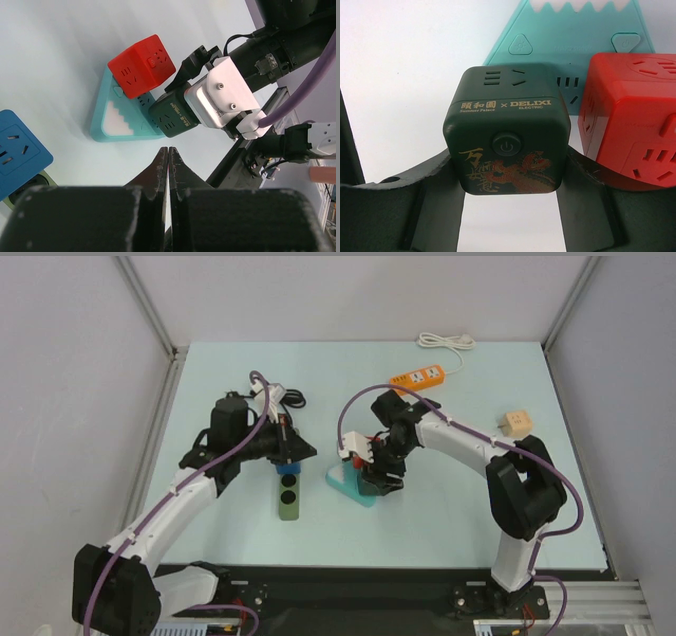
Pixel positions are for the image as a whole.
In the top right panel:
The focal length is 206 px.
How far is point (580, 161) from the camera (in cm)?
9.2
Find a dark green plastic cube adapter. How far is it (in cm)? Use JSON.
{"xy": [507, 141], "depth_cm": 8.9}
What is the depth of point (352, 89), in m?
0.21
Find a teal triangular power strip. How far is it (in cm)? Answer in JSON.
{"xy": [550, 36], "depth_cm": 13.5}
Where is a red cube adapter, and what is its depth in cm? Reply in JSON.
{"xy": [634, 115], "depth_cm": 8.8}
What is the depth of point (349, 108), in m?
0.22
